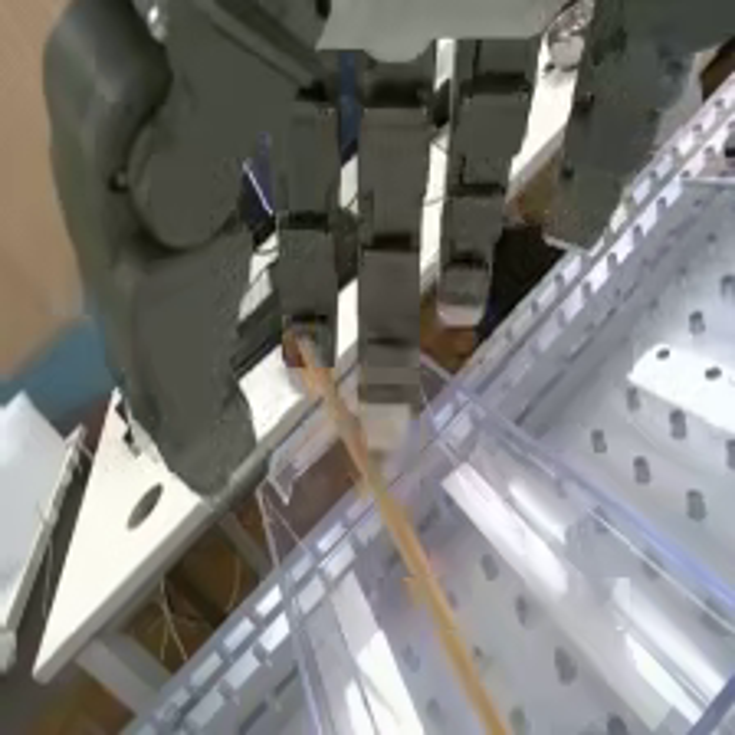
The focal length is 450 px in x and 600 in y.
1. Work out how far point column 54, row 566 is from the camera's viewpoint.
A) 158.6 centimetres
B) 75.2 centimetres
B) 75.2 centimetres
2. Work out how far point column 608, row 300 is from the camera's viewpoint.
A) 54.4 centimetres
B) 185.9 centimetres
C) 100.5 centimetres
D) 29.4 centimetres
D) 29.4 centimetres
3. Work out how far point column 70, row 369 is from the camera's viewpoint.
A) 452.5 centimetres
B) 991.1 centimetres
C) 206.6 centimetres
C) 206.6 centimetres
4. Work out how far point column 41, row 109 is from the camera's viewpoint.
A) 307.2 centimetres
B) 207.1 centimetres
B) 207.1 centimetres
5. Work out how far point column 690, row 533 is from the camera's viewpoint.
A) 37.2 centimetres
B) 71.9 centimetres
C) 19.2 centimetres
C) 19.2 centimetres
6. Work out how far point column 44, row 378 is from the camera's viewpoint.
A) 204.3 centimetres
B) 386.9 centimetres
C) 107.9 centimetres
A) 204.3 centimetres
